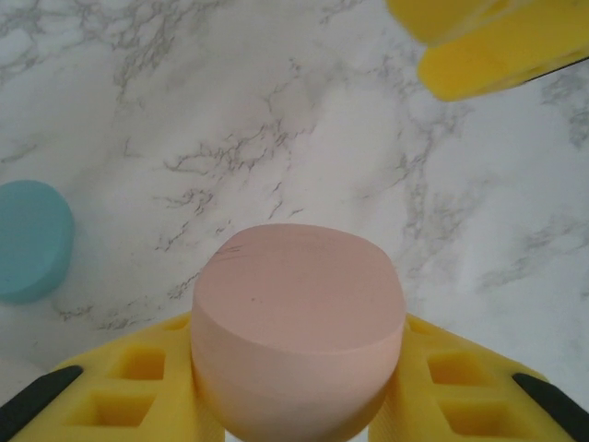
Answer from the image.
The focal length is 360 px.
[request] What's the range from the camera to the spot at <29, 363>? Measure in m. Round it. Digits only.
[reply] 0.16
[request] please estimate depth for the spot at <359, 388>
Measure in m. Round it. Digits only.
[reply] 0.06
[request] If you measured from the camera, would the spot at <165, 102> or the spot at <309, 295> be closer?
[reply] spot at <309, 295>
